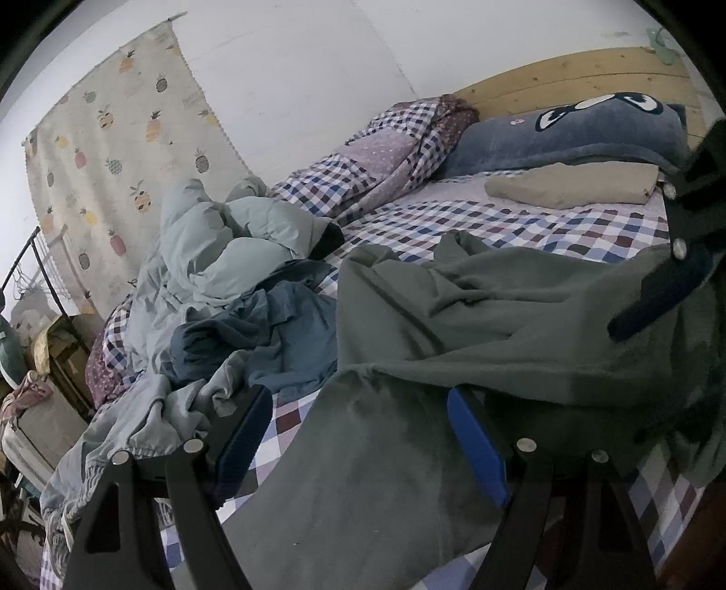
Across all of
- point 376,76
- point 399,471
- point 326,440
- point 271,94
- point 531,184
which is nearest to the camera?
point 399,471

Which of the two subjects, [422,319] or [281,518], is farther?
[422,319]

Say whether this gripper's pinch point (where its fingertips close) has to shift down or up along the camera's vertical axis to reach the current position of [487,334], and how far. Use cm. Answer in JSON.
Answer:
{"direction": "up", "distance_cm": 2.3}

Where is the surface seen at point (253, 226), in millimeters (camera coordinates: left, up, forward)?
(230, 197, 567)

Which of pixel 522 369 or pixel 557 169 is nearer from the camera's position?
pixel 522 369

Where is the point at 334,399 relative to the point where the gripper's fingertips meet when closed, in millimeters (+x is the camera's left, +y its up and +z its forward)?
(15, -20, 45)

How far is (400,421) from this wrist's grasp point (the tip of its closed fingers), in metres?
0.037

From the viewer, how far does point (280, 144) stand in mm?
1118

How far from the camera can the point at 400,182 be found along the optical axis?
0.889 m

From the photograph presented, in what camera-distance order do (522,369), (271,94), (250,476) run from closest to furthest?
(522,369) < (250,476) < (271,94)

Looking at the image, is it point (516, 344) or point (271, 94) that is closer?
point (516, 344)

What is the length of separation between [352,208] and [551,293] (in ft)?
2.532

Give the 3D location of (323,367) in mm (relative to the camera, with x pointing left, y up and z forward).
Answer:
(33, -50, 263)

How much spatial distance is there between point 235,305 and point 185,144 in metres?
1.135

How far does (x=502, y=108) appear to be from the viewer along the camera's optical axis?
82.3cm

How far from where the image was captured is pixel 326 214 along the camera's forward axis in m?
0.814

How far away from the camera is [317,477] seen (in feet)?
0.473

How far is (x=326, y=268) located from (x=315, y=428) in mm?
408

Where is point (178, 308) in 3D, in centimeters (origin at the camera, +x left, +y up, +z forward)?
(44.5, 1.7, 59.1)

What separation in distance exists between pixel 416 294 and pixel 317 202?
715 millimetres

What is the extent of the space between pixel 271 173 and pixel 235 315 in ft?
3.468

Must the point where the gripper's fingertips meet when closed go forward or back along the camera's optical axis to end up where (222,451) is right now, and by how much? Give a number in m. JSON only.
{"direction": "back", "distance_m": 0.063}

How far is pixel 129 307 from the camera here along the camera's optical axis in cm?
70.5

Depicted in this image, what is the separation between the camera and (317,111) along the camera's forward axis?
111.6 centimetres

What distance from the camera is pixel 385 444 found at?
140 millimetres

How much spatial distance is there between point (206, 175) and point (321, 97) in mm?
690

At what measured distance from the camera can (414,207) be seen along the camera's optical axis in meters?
0.708
